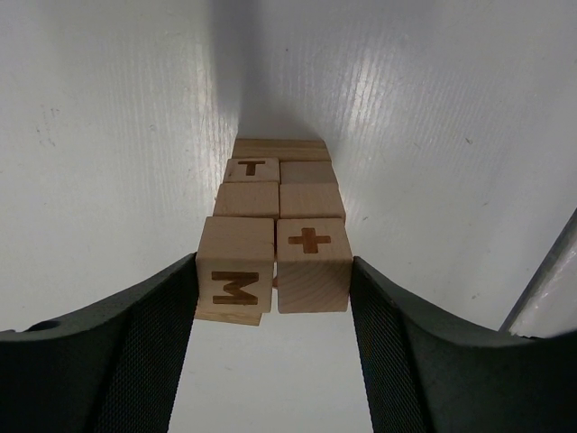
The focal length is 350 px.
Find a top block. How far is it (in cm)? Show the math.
Pixel: (249, 169)
Edges: (225, 170), (278, 169)
Size in the image = sqrt((278 - 225)^2 + (170 - 169)^2) = 53 px
True size: about 2.9 cm
Depth = focal length * true size / size in the image = 350 * 2.9 / 53 = 19.2 cm
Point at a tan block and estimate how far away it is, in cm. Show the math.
Pixel: (313, 248)
Edges: (313, 219), (315, 311)
Size in the image = sqrt((315 - 313)^2 + (311 - 219)^2) = 92 px
True size: about 3.9 cm
Depth = focal length * true size / size in the image = 350 * 3.9 / 92 = 14.8 cm
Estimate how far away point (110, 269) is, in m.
0.285
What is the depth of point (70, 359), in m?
0.065
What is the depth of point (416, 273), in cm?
30.5
